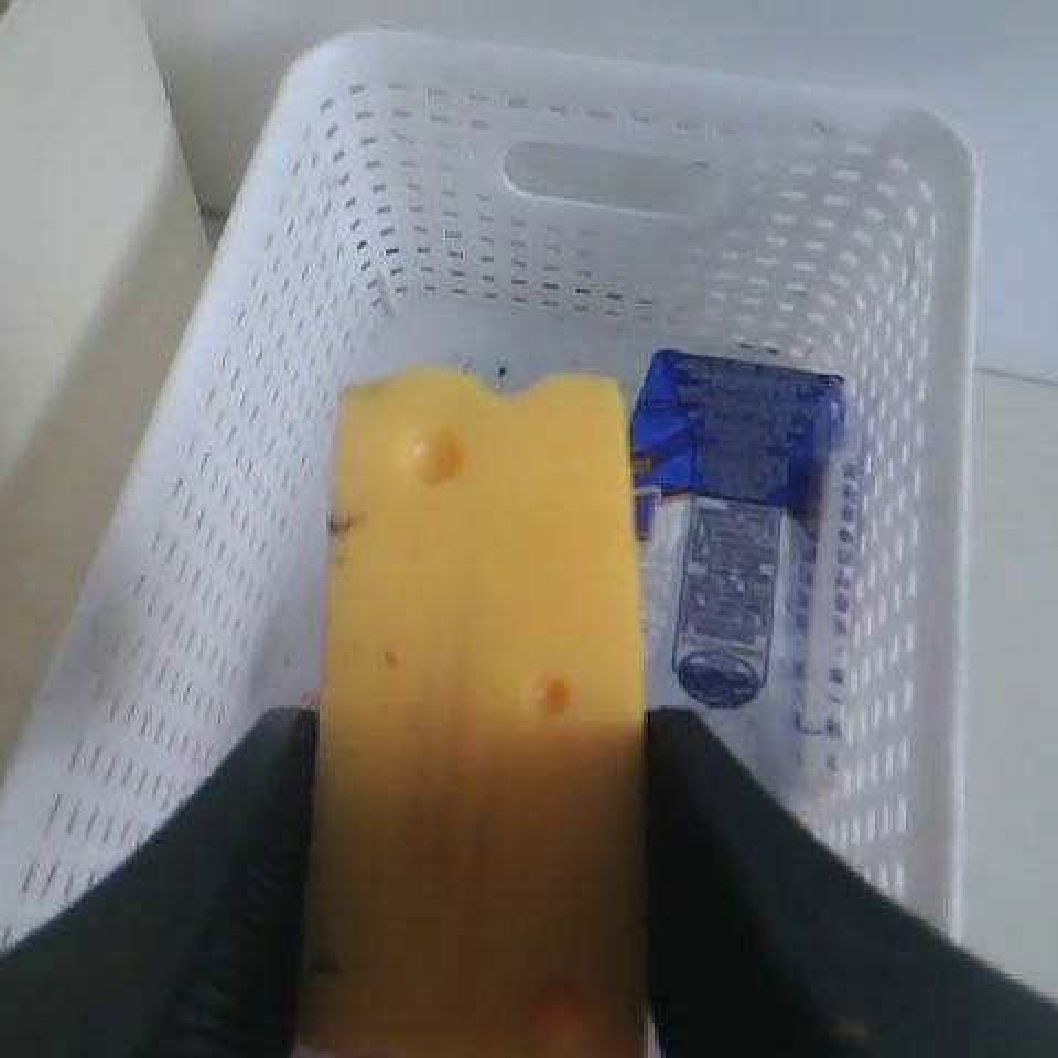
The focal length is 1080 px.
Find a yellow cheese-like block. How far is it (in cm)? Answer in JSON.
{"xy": [477, 664], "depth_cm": 10.3}
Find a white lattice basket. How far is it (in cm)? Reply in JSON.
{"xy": [435, 133], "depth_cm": 25.8}
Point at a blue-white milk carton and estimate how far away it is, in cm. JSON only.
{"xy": [739, 532], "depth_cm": 22.5}
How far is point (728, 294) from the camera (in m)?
0.281
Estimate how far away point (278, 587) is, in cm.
27.5
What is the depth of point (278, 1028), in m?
0.096
